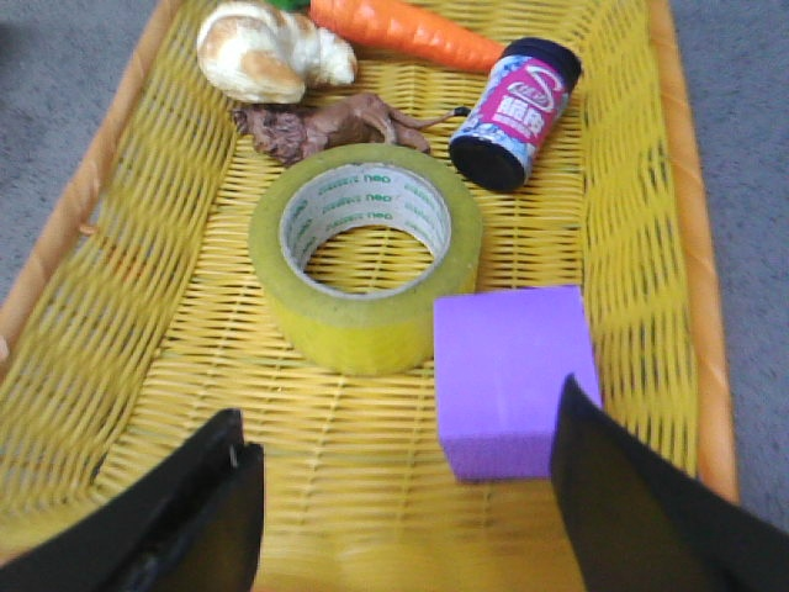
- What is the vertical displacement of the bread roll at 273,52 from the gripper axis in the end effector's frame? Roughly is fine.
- up by 7 cm
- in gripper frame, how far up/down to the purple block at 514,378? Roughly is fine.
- down by 4 cm
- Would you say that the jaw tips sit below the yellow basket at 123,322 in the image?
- yes
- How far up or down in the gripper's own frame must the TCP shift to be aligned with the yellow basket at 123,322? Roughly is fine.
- down by 5 cm
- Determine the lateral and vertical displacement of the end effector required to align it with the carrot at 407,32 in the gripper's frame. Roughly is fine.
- right by 1 cm, up by 8 cm
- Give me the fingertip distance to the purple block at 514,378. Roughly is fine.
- roughly 11 cm
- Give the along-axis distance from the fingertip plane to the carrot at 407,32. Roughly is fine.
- roughly 32 cm
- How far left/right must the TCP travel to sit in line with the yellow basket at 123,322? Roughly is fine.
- left by 13 cm
